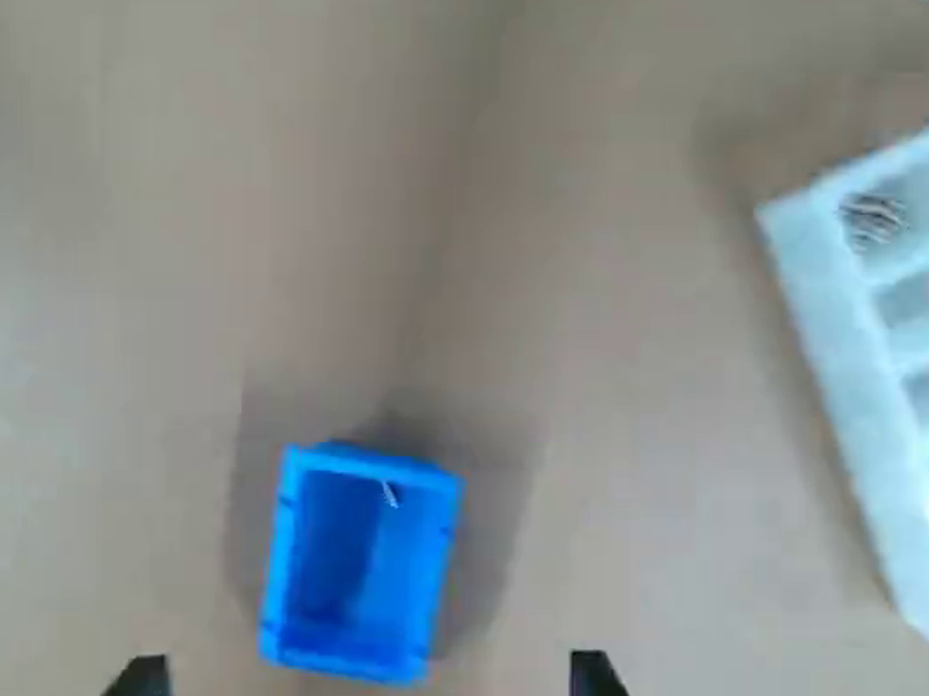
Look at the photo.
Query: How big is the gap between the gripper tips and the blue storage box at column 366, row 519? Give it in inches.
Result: 14.6in
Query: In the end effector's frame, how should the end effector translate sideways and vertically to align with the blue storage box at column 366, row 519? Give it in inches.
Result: left 1.1in, then down 2.6in
